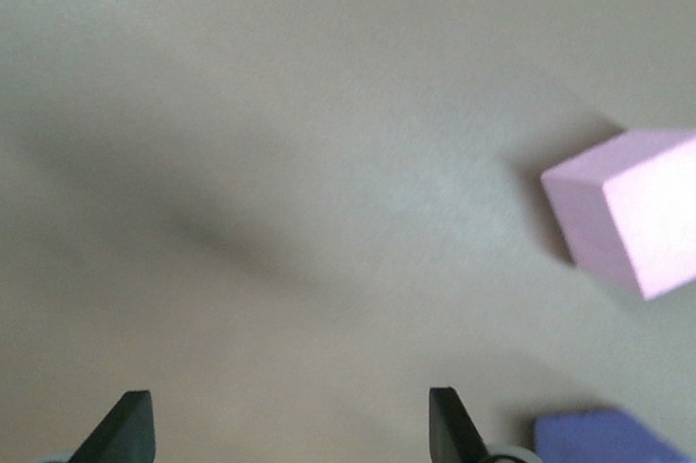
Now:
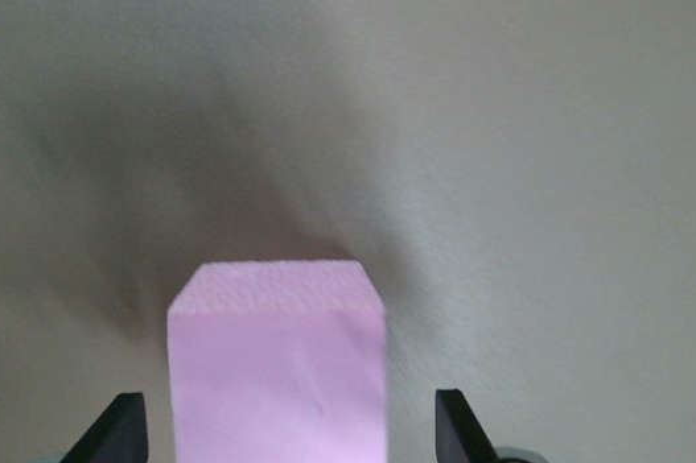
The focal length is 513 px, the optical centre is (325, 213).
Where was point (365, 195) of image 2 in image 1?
[621, 89]
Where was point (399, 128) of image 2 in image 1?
[626, 37]
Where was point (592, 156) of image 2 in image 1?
out of view
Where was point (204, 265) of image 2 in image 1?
[544, 175]
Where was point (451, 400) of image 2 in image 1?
on the gripper
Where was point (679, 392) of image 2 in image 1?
out of view
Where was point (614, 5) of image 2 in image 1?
out of view
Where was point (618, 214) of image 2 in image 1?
out of view
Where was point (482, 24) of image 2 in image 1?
out of view
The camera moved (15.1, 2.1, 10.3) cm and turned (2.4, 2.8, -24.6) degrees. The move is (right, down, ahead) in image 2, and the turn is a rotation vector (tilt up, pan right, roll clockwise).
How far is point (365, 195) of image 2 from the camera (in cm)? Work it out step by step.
Match in image 1: (621, 89)
Lens distortion: small
Without the rotation = (621, 89) rotated by (-2.4, -2.8, 24.6) degrees = (607, 238)
Disparity in x = 607 - 365 = 242 px
Pixels from centre = 607 - 325 = 282 px
Depth = (focal length × move right - pixels from centre × move ahead) / disparity = (513 × 15.1 - 282 × 10.3) / 242 = (7746.3 - 2904.6) / 242 = 4841.7 / 242 = 20.0 cm
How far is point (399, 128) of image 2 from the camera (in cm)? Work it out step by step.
Match in image 1: (626, 37)
Lens distortion: small
Without the rotation = (626, 37) rotated by (-2.4, -2.8, 24.6) degrees = (631, 195)
Disparity in x = 631 - 399 = 232 px
Pixels from centre = 631 - 325 = 306 px
Depth = (focal length × move right - pixels from centre × move ahead) / disparity = (513 × 15.1 - 306 × 10.3) / 232 = (7746.3 - 3151.8) / 232 = 4594.5 / 232 = 19.8 cm
